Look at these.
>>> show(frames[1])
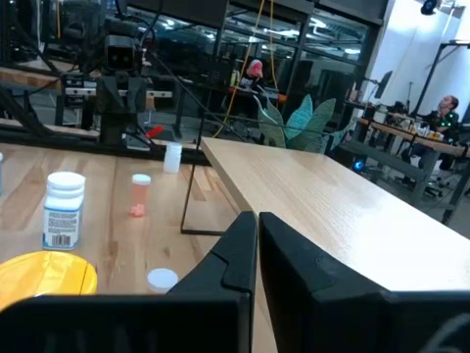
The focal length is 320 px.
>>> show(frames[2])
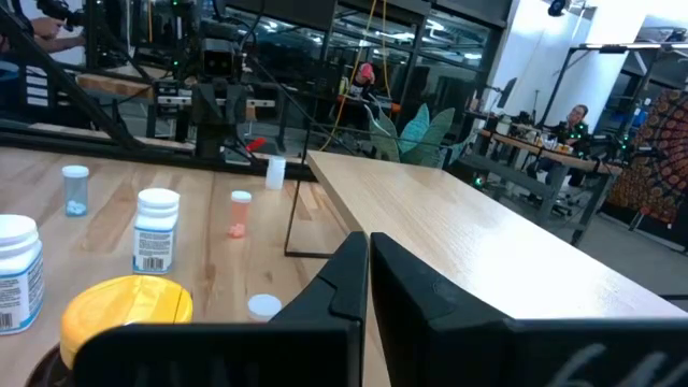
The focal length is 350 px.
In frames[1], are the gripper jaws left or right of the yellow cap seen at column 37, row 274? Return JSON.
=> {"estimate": "right"}
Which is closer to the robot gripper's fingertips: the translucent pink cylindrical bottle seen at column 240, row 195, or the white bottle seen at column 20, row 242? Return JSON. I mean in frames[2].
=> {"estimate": "white bottle"}
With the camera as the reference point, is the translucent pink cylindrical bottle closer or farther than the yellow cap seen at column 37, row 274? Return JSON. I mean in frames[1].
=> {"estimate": "farther"}
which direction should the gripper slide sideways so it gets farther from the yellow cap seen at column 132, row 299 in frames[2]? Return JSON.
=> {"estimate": "right"}
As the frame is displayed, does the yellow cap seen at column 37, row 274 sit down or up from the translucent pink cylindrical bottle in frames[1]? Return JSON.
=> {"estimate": "down"}
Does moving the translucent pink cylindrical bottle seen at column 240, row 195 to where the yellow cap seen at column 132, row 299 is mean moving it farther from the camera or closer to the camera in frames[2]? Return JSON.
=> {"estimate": "closer"}
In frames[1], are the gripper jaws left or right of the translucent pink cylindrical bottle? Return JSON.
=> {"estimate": "right"}
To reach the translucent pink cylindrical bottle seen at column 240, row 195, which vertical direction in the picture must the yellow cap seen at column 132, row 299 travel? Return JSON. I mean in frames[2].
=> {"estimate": "up"}
